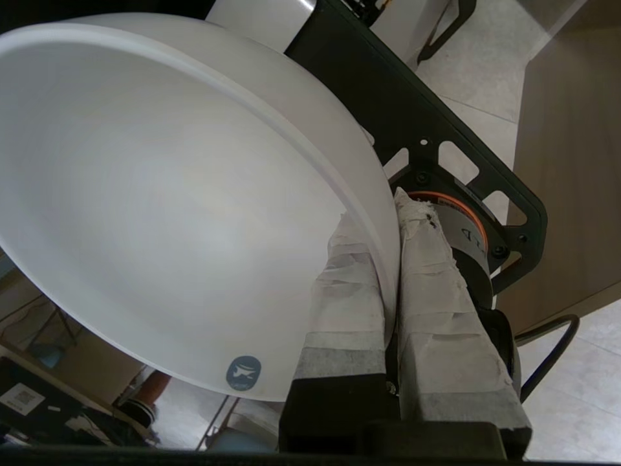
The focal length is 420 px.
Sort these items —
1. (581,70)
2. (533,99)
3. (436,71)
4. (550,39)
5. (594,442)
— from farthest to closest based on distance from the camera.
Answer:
(594,442) → (436,71) → (550,39) → (533,99) → (581,70)

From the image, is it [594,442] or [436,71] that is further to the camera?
[594,442]

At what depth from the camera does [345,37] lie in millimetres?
255

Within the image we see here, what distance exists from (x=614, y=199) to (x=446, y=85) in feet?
2.654

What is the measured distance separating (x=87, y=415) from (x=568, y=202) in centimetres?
163.0

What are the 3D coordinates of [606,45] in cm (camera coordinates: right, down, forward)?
(43.3, -27.4, 56.3)

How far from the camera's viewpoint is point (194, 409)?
125.14 inches

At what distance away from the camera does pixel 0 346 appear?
4.682 feet

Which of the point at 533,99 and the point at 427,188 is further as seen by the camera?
the point at 533,99

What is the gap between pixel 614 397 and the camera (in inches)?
57.18

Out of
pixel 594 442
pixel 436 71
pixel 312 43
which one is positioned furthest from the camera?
pixel 594 442

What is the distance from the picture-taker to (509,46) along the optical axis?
0.944 meters

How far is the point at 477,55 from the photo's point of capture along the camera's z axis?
0.985 metres

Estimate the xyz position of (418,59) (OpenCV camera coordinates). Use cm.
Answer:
(23.9, -38.1, 89.2)

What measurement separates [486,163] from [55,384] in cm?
161.9

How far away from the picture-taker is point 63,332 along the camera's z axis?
112.45 inches

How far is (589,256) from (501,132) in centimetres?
84.7

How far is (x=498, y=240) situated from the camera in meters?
0.294

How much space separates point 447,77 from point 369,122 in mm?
885

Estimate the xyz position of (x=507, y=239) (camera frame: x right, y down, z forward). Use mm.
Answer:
(146, 5, 295)

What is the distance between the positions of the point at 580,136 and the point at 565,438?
1788mm

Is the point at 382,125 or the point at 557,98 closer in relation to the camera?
the point at 382,125

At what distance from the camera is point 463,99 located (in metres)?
1.063
